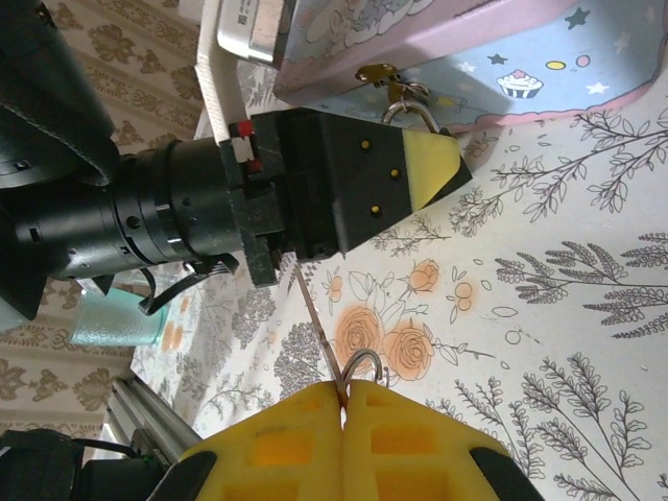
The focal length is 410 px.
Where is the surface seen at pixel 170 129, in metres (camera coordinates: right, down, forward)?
(-0.305, -0.220, 0.743)

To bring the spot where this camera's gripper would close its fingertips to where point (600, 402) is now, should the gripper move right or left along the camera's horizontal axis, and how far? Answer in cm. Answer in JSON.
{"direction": "right", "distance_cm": 8.7}

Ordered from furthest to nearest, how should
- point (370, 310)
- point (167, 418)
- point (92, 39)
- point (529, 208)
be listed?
1. point (92, 39)
2. point (167, 418)
3. point (370, 310)
4. point (529, 208)

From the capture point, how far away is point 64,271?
18.3 centimetres

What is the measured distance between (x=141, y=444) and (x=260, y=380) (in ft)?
0.84

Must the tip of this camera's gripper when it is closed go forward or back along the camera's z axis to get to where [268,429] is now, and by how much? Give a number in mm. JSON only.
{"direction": "back", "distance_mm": 22}

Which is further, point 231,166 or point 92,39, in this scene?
point 92,39

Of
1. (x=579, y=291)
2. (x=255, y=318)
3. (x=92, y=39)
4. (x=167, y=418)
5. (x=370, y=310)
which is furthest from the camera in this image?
(x=92, y=39)

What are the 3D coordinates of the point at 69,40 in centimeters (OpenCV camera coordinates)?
(-43.3, -34.0, 65.2)

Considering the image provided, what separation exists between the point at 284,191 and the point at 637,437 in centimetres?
14.3

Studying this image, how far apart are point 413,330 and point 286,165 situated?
105 millimetres

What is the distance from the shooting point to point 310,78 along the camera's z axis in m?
0.19

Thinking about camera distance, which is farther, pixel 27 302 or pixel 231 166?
pixel 27 302

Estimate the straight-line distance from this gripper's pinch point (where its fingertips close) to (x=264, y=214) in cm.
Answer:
8.2

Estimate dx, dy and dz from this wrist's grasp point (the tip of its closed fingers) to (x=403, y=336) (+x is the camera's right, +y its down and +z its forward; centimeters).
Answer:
(3.3, 0.9, 11.7)

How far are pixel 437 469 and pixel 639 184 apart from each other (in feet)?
0.45

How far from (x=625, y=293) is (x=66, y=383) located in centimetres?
74.3

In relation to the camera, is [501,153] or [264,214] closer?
[264,214]

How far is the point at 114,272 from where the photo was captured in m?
0.19

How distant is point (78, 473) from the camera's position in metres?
0.36

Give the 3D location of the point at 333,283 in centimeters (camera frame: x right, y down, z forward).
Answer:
(-0.2, 2.2, 26.9)

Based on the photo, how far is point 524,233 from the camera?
0.17 metres

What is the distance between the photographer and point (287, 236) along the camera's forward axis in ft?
0.55

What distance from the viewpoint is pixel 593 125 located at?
0.16 m

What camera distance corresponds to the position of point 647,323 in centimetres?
13.1

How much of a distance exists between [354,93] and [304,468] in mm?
166

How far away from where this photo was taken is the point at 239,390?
331 mm
